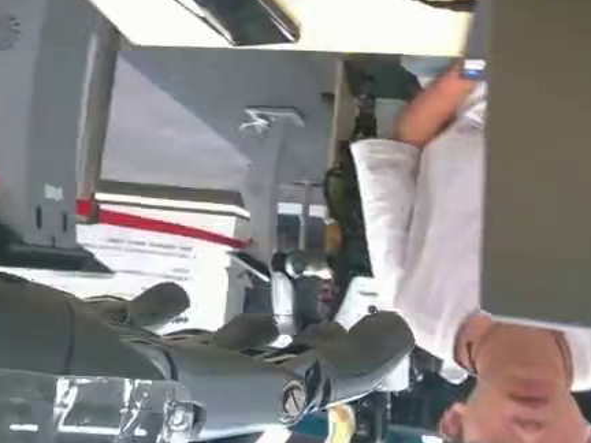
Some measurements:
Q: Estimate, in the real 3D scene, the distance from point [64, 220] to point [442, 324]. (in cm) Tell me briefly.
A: 90.4 centimetres
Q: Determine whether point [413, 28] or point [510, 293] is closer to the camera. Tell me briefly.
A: point [510, 293]
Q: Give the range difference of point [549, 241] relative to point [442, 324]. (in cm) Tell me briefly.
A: Looks like -68.1 centimetres.
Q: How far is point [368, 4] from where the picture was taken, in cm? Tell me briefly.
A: Close to 51.4 centimetres.
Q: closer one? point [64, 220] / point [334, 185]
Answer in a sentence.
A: Point [64, 220] is nearer.
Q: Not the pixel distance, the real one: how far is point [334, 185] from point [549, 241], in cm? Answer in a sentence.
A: It's about 197.6 centimetres.
